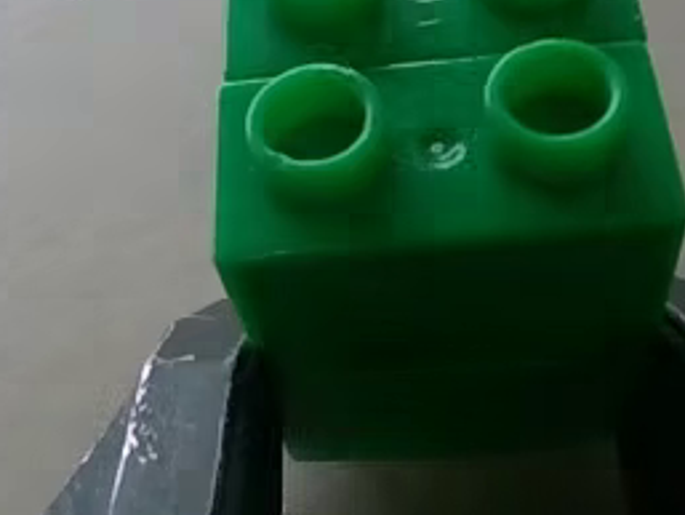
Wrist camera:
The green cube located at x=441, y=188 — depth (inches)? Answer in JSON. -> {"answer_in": 3.1}
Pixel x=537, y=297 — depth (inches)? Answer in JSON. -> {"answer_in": 3.2}
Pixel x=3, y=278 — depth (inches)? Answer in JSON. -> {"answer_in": 5.5}
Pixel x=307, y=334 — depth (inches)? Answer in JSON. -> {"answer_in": 3.3}
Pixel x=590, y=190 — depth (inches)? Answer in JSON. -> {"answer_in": 3.0}
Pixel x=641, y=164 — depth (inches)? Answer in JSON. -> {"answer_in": 3.0}
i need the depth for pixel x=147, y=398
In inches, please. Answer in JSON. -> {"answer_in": 3.1}
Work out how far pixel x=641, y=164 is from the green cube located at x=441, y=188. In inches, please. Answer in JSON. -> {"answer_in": 0.6}
